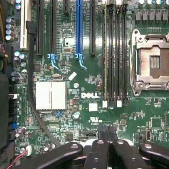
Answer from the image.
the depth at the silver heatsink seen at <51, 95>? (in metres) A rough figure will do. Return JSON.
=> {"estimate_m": 0.24}
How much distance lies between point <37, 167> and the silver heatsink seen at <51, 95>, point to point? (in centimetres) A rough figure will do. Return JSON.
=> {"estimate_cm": 17}
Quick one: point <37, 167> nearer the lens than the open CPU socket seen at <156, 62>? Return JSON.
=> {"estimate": true}
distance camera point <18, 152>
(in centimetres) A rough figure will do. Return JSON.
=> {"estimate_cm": 26}
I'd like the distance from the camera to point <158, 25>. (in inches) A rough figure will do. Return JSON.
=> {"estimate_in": 9}
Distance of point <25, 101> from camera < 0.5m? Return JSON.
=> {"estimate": true}
